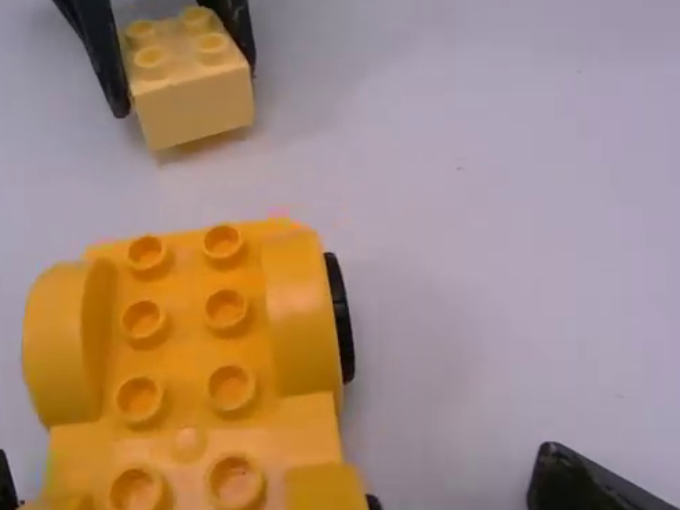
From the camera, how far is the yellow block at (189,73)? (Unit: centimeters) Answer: Roughly 14.4cm from the viewpoint.
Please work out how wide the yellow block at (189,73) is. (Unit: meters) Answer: That'd be about 0.032m.
